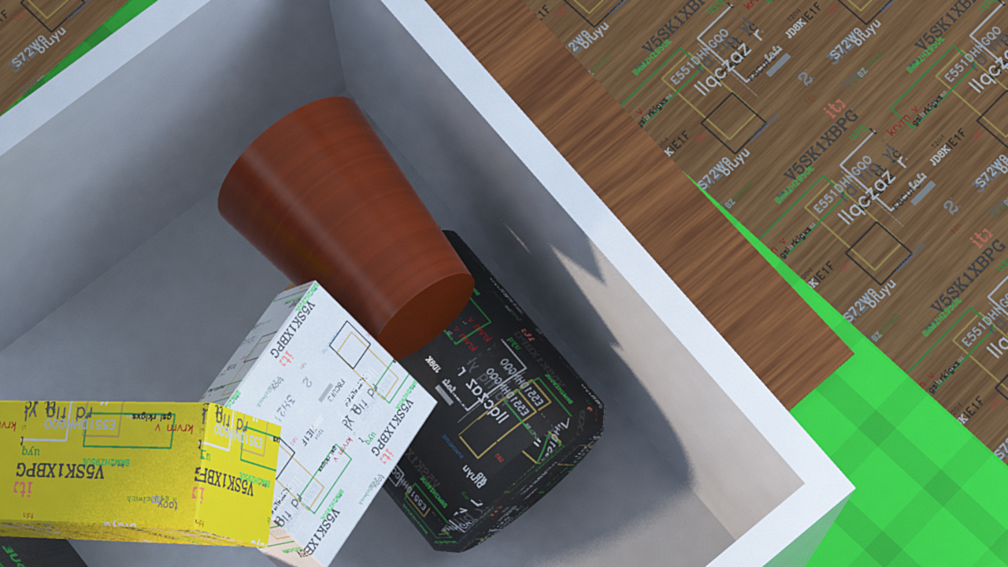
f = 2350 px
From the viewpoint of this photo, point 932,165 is 193.1 centimetres away.
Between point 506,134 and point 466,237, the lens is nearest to point 506,134.
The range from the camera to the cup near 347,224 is 86.3 centimetres.
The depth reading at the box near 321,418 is 83.9 centimetres.
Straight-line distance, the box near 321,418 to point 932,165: 117.7 centimetres.
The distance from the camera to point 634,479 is 98.3 centimetres.
